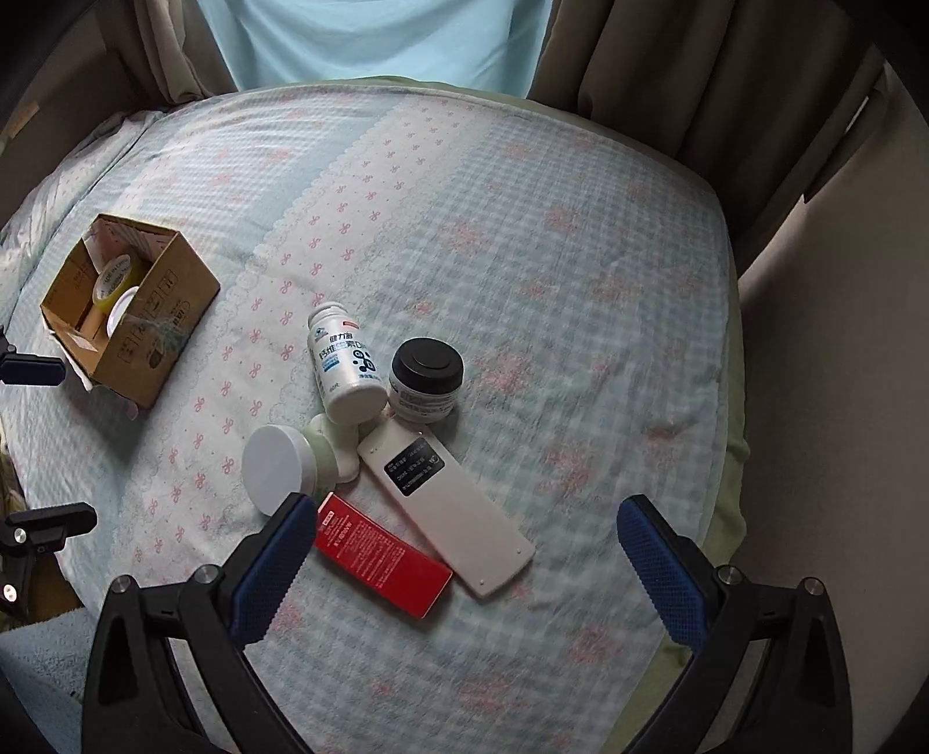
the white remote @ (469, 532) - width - 2 inches
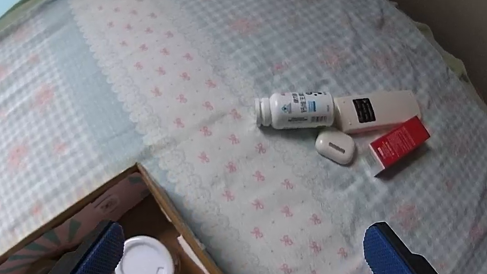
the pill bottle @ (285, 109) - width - 2 inches
